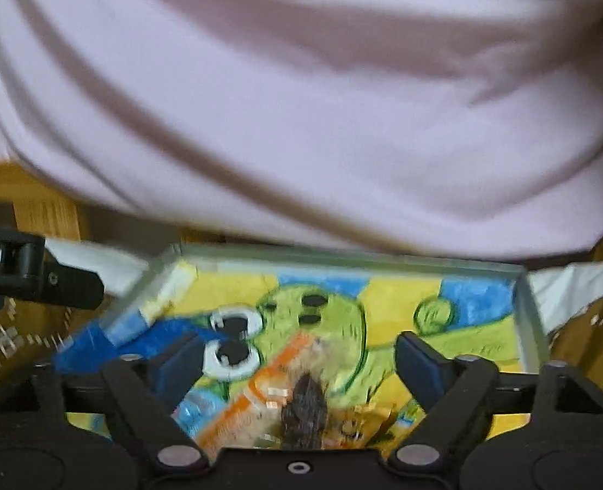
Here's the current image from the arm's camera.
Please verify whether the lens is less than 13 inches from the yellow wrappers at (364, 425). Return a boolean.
True

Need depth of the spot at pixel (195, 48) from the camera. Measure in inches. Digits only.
14.9

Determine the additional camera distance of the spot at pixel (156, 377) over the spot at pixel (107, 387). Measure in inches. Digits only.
0.8

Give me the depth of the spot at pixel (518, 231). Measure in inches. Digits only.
13.9

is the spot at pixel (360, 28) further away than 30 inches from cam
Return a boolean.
False

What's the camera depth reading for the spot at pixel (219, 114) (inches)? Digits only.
14.3

